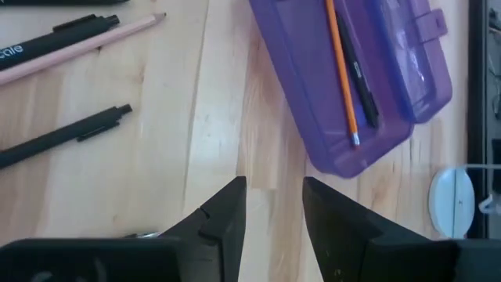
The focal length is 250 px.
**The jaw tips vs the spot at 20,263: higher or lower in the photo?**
Higher

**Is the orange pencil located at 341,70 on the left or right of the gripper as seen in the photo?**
right

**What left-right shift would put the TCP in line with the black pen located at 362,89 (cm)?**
right by 12.0

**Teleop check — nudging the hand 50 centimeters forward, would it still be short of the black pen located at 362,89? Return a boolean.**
False

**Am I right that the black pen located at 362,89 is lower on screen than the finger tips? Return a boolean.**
False

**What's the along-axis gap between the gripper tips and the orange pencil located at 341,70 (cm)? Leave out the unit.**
20.3

